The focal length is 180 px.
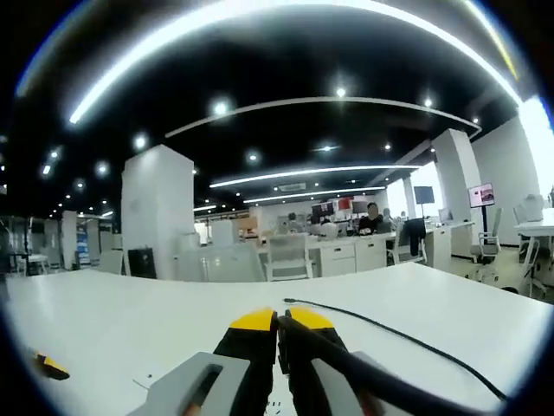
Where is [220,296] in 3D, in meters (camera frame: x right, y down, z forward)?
(-0.209, 0.271, 0.584)

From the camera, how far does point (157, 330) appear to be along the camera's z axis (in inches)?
11.88

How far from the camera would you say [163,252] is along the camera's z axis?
2.254 m

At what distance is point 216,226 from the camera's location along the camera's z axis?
2197mm

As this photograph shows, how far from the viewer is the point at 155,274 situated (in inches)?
82.58

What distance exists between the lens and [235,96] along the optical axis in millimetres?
2184

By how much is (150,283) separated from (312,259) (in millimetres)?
1770

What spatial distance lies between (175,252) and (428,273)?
3016 mm

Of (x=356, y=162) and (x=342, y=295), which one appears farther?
(x=356, y=162)

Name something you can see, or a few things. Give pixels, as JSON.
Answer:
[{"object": "data cable", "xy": [389, 329]}, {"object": "white counter", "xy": [130, 321]}]

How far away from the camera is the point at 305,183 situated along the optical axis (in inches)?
197.28

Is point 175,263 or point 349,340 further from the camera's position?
point 175,263

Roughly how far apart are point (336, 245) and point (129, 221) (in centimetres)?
313.8

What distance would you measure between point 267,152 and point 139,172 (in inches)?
113.24

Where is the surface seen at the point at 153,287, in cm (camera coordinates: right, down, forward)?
(-58.9, 31.4, 66.8)

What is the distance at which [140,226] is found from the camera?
2.241 metres

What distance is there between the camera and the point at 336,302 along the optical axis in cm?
44.5

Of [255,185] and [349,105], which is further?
[255,185]
